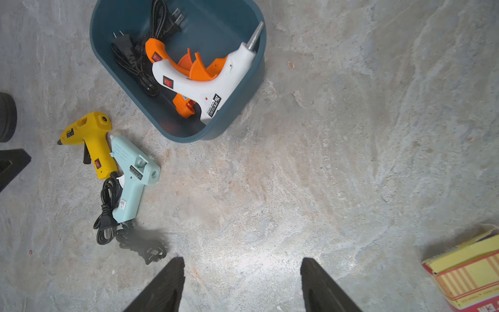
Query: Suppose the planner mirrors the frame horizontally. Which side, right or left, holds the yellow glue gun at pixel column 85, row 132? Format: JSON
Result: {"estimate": "right"}
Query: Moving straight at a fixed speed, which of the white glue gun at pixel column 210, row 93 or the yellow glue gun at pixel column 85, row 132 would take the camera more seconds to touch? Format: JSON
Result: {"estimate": "the yellow glue gun"}
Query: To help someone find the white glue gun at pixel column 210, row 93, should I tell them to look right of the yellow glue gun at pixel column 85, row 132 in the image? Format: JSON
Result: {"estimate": "yes"}
